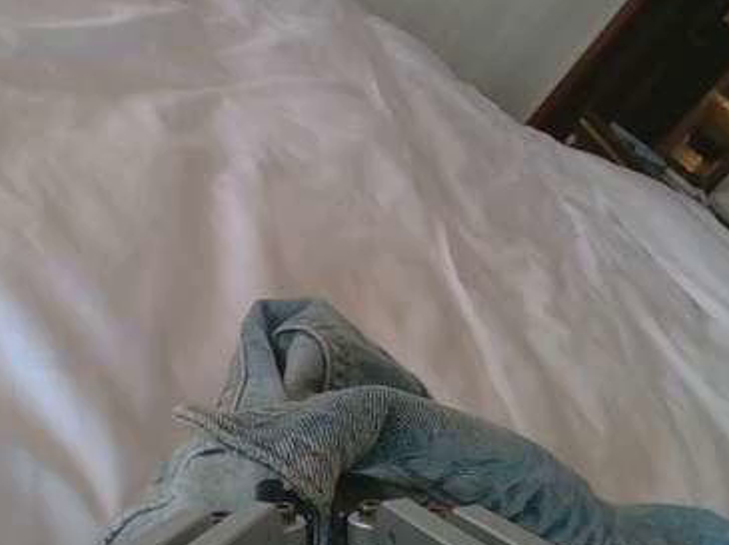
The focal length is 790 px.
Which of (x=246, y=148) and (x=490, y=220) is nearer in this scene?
(x=246, y=148)

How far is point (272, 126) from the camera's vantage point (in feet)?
2.187

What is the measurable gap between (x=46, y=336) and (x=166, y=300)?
0.082m

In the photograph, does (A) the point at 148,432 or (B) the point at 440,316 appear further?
(B) the point at 440,316

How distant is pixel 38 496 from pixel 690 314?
101.1cm

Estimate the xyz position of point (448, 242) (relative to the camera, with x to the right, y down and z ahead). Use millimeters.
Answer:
(70, -25, 690)

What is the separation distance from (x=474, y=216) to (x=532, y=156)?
0.581 metres

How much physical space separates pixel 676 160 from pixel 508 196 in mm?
1782

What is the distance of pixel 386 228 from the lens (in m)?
0.637

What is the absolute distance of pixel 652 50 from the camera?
12.020 feet

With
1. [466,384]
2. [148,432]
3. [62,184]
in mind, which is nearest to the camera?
[148,432]

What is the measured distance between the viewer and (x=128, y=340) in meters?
0.339

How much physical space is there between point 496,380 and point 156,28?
417 mm

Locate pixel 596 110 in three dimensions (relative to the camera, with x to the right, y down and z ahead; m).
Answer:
(1.039, -0.729, 3.752)

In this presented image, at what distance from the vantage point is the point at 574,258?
0.988m

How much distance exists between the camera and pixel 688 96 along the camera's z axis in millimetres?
3510

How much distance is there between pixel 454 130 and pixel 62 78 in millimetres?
670

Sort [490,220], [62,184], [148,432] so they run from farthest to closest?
[490,220] > [62,184] > [148,432]

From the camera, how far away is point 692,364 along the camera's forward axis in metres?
0.902

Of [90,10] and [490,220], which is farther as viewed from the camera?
[490,220]

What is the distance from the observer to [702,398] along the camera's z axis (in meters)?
0.853

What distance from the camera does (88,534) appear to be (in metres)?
0.249

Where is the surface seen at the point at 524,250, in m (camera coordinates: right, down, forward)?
(0.162, -0.022, 0.838)
